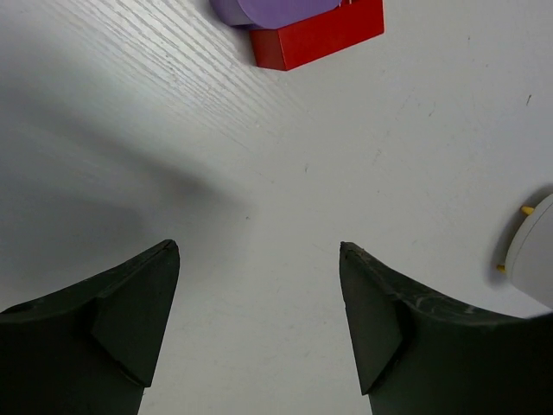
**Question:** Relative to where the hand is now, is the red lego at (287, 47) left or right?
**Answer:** right

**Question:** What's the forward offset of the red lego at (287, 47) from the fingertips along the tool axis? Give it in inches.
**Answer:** 3.0

